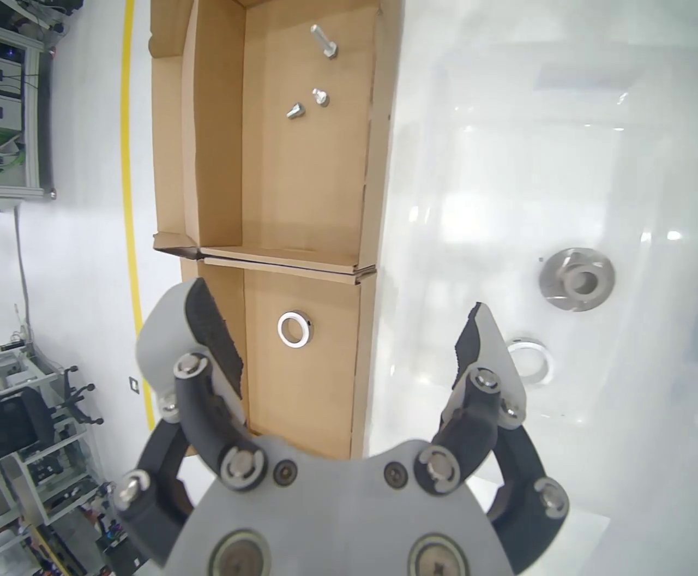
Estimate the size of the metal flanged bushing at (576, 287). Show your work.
Actual span ≈ 5.5 cm
Edges: (576, 247), (576, 311)
Apparent span = 311 − 247 = 64 px
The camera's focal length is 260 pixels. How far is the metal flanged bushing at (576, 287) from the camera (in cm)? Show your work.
Depth = focal length × actual span / apparent span = 260 × 5.5 / 64 = 22.3 cm
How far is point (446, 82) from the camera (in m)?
0.238
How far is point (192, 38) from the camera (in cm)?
28.2
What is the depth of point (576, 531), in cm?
25.7
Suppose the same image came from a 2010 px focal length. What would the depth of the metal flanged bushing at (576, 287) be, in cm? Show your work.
Depth = focal length × actual span / apparent span = 2010 × 5.5 / 64 = 172.7 cm
